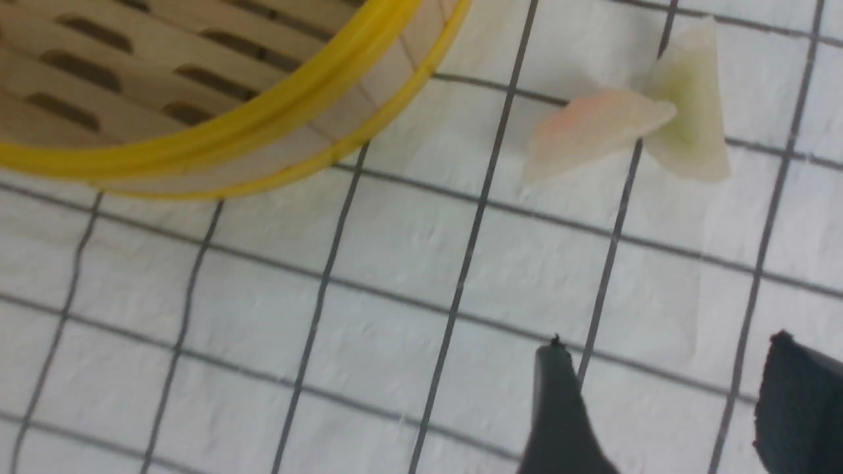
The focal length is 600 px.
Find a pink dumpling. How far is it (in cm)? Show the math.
Location: (592, 128)
Edges: (527, 153), (659, 101)
Apparent span = sqrt((659 - 527)**2 + (153 - 101)**2) = 142 px
Actual span ~ 4.6 cm
Distance = focal length * actual span / apparent span = 600 * 4.6 / 142 = 19.4 cm
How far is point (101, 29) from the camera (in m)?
0.23
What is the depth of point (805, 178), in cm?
20.8
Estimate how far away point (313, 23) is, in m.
0.22
